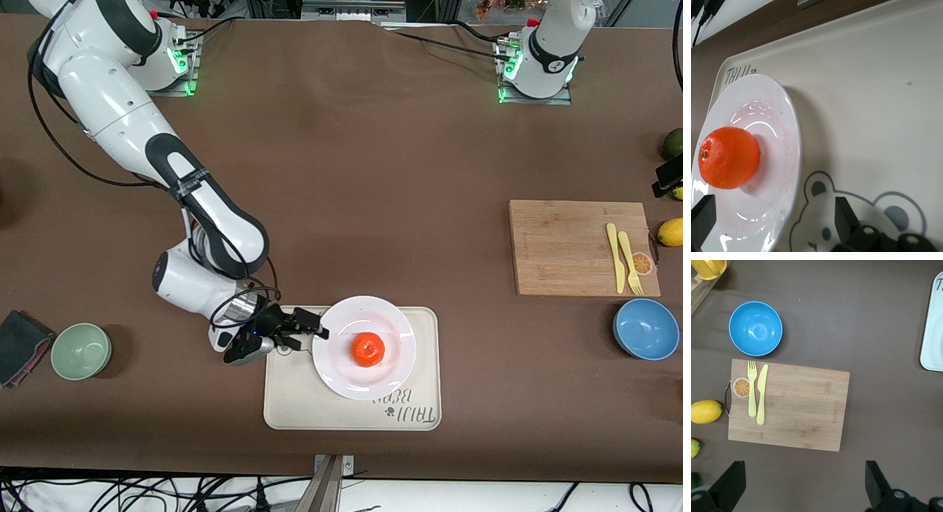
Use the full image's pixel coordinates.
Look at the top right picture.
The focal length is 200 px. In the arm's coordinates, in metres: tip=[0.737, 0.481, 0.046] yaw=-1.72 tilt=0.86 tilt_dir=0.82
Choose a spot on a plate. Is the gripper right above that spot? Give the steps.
Plate: at (773, 132)
Where the gripper would land: (787, 200)
Gap right in the image ≈ -0.046 m
Gap up in the image ≈ 0.076 m
Image right, in the arm's axes = (cos(yaw), sin(yaw)) = (cos(-1.72), sin(-1.72)) = (-0.149, -0.989)
Image up, in the arm's axes = (-sin(yaw), cos(yaw)) = (0.989, -0.149)
Move = gap right × image right + gap up × image up = -0.046 × (-0.149, -0.989) + 0.076 × (0.989, -0.149) = (0.082, 0.034) m
Target = tip + move = (0.737, 0.481) + (0.082, 0.034) = (0.819, 0.515) m
Distance to move = √(0.082² + 0.034²) = 0.089 m
Lined up (within 0.02 m)? 0.089 ≥ 0.02, so no
